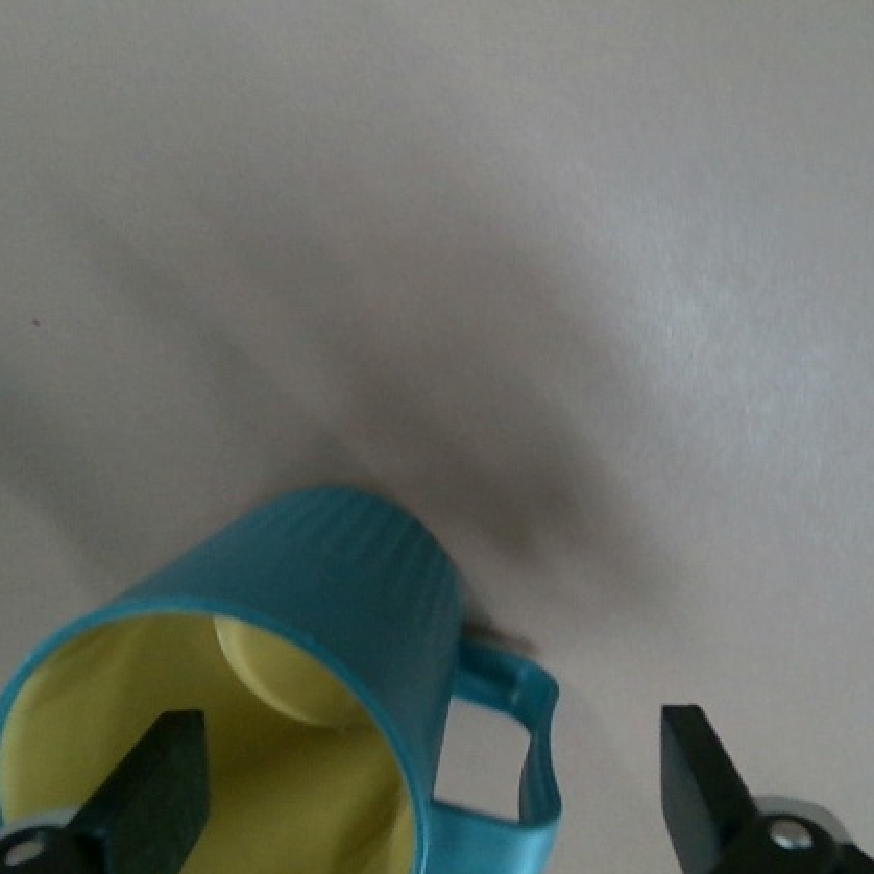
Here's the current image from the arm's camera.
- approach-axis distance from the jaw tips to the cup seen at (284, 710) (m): 0.06
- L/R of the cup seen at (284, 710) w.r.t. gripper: left
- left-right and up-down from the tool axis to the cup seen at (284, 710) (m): 0.05 left, then 0.03 down
